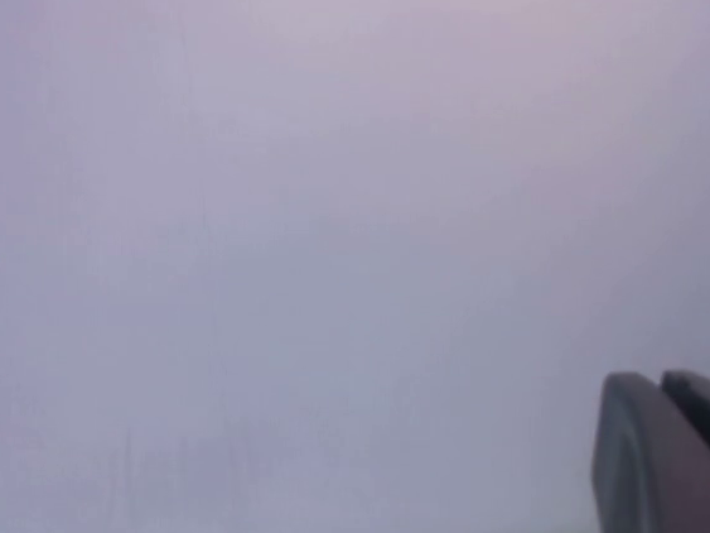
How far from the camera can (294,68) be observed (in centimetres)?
71.6

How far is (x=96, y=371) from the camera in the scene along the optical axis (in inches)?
29.72

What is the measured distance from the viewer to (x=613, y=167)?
75.1 centimetres

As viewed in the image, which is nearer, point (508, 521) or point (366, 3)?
point (366, 3)

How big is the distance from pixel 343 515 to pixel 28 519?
0.311 m

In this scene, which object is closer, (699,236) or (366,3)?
(366,3)

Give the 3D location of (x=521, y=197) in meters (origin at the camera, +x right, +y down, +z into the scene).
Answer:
(0.164, -0.068, 0.753)

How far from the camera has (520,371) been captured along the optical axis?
770 millimetres

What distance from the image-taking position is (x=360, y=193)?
2.441 ft

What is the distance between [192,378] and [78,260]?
6.13 inches

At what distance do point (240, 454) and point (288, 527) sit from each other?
0.291 feet

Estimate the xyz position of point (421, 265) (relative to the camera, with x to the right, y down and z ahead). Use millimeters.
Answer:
(66, -1, 755)

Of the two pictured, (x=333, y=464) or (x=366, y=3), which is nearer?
(x=366, y=3)

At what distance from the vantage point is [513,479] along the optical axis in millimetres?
775

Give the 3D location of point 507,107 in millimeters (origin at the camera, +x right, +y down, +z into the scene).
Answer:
(146, -151, 736)

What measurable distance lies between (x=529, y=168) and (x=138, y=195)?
0.376m

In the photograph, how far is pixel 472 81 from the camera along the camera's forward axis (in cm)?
72.8

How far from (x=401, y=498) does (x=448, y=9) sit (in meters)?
0.477

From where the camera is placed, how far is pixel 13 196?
0.726m

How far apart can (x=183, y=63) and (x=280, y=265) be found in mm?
205

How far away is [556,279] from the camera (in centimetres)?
76.4
